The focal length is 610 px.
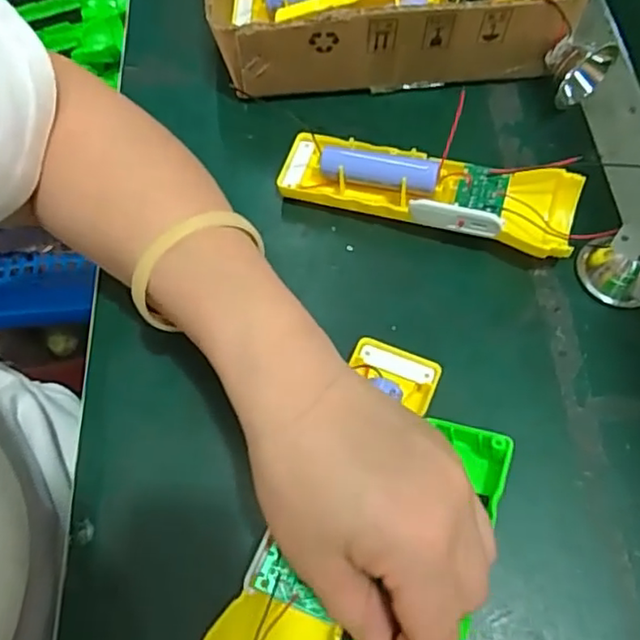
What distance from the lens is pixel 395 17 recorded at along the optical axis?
34.0 cm

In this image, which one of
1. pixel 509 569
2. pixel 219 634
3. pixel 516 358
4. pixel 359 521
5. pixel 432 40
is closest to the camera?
pixel 359 521

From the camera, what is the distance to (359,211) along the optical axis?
13.80 inches

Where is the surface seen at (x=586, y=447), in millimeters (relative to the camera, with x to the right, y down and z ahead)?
(128, 61, 294)

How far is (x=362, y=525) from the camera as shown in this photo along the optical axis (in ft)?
0.64

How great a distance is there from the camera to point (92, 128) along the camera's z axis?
27.2 centimetres

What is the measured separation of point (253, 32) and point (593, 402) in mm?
269

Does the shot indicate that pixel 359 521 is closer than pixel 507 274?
Yes

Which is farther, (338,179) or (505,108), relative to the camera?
(505,108)

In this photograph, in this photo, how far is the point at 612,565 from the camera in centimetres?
27.1

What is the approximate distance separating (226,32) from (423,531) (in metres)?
0.29

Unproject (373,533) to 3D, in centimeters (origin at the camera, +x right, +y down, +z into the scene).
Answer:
(1.7, 6.8, 19.6)

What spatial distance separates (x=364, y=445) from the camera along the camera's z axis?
20.6 cm

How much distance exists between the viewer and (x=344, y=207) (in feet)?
1.14

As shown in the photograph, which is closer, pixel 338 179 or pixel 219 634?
pixel 219 634

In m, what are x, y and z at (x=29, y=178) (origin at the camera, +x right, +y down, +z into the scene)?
(-0.126, -0.061, 0.265)

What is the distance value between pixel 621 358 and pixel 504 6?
0.20 m

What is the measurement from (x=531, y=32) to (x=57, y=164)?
0.28 metres

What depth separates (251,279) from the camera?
24.5cm

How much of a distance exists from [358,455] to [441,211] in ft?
0.54

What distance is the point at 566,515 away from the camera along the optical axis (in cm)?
28.3

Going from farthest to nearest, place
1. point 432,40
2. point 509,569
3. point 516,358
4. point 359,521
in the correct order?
point 432,40 > point 516,358 > point 509,569 > point 359,521

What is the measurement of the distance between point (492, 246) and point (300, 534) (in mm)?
203
